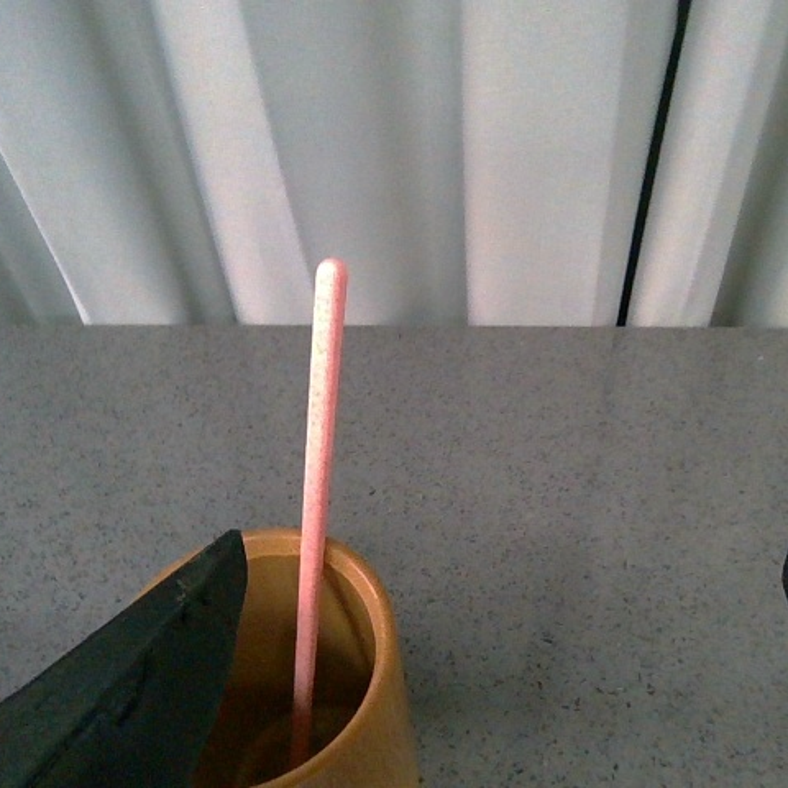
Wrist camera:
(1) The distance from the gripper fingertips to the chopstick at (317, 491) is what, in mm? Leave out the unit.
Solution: 107
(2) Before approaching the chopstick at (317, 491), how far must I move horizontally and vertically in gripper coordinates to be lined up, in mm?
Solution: left by 48 / down by 52
